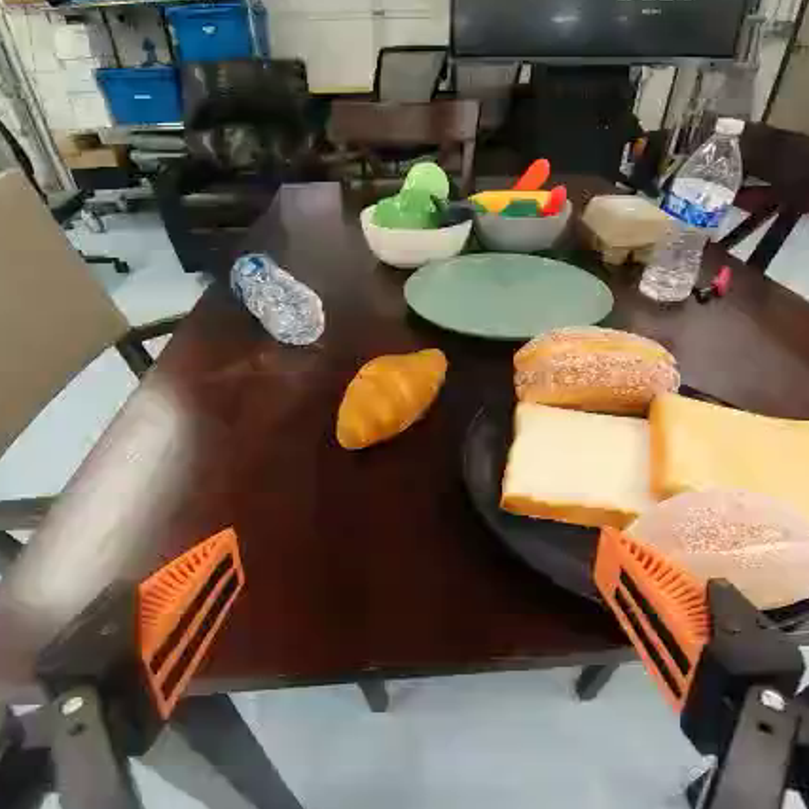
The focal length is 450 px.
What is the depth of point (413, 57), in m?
2.24
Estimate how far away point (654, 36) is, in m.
2.38
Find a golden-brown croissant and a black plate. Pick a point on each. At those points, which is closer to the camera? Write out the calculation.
Golden-brown croissant: pixel (391, 396), depth ≈ 35.6 cm
Black plate: pixel (499, 516), depth ≈ 30.0 cm
Comparison: 30.0 < 35.6
Closer: black plate
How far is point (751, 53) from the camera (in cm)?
345.3
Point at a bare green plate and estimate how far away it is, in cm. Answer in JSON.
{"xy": [510, 296], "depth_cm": 56.8}
